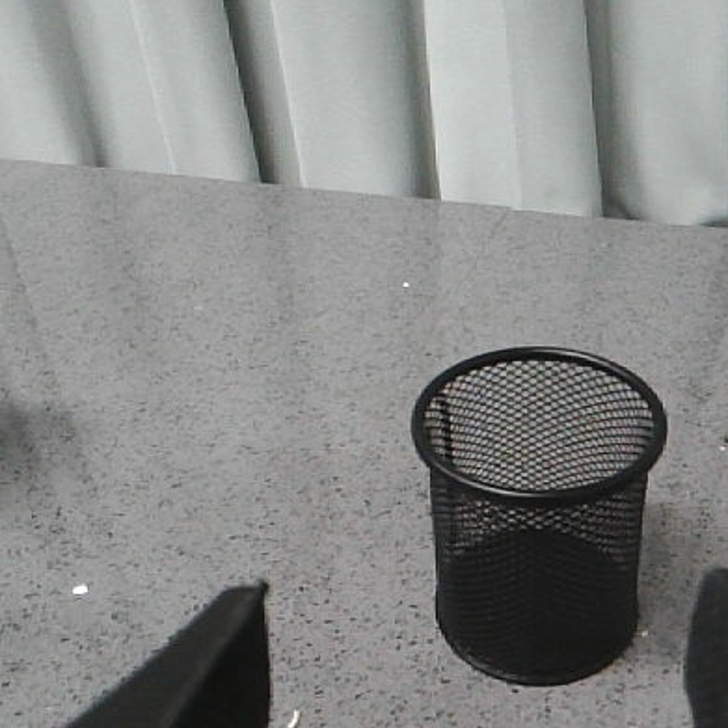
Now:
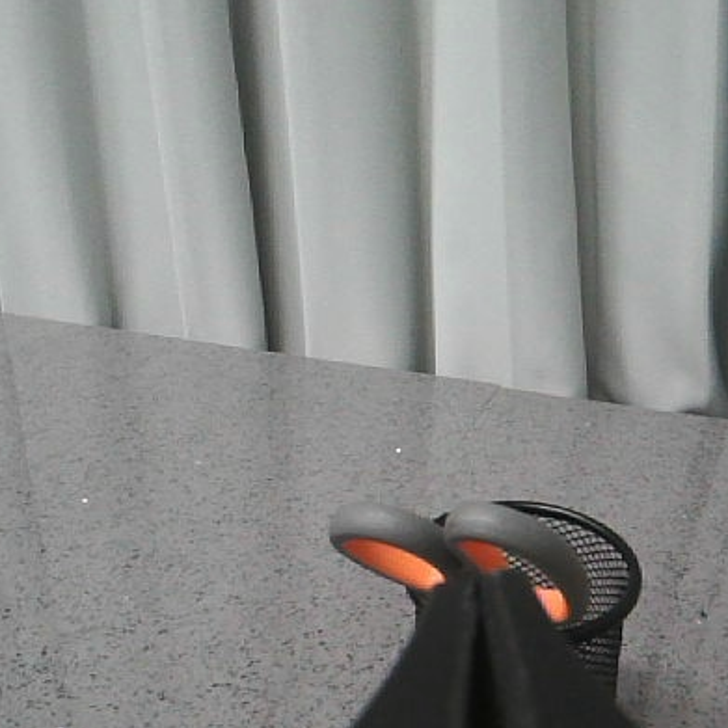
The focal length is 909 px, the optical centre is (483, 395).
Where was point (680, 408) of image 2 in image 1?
[702, 221]
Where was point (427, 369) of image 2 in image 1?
[431, 194]
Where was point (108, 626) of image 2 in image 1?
[121, 483]
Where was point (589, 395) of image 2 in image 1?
[604, 213]
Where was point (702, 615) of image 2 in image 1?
[726, 441]
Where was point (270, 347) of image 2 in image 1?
[264, 179]
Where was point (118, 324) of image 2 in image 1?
[102, 166]
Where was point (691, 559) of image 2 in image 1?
[714, 383]
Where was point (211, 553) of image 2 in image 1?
[219, 403]
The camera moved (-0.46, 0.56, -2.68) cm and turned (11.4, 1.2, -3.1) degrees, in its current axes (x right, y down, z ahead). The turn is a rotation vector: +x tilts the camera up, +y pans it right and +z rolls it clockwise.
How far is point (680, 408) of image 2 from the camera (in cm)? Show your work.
In image 1: (702, 221)
Lens distortion: small
With the camera's turn undone = (702, 221) rotated by (-11.4, -1.2, 3.1) degrees = (683, 416)
Shift in y = 416 - 408 = 8 px, too small to triangulate
Estimated depth: about 76.0 cm
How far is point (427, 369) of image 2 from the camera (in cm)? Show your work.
In image 1: (431, 194)
Lens distortion: small
With the camera's turn undone = (431, 194) rotated by (-11.4, -1.2, 3.1) degrees = (419, 375)
Shift in x = 419 - 427 = -8 px, too small to triangulate
Estimated depth: about 78.8 cm
